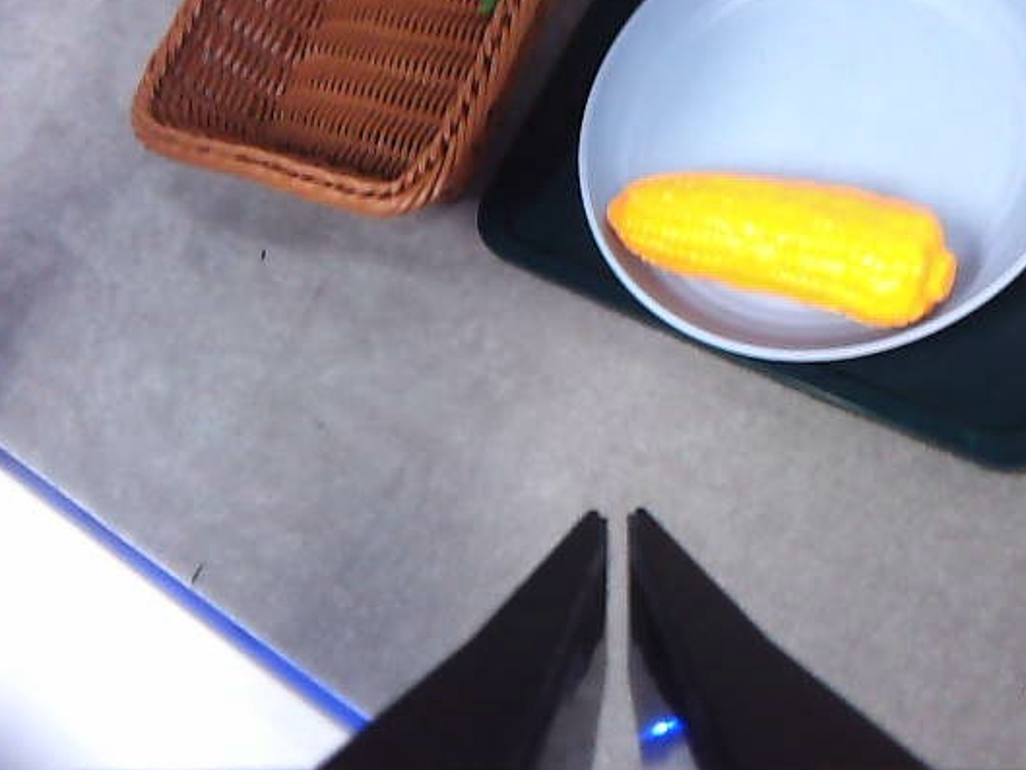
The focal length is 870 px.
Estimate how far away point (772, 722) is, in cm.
7.0
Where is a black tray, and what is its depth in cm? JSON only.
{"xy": [999, 386], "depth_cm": 31.8}
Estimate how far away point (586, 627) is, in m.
0.091
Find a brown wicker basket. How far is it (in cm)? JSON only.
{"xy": [350, 94], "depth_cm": 45.5}
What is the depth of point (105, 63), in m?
0.546
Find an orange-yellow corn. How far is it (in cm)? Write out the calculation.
Pixel: (862, 255)
Opposite edges: (622, 191), (954, 280)
Size in pixels = sqrt((954 - 622)**2 + (280 - 191)**2) = 344 px
Physical size ~ 13.1 cm
Distance from the camera = focal length * physical size / size in pixels = 870 * 13.1 / 344 = 33.1 cm
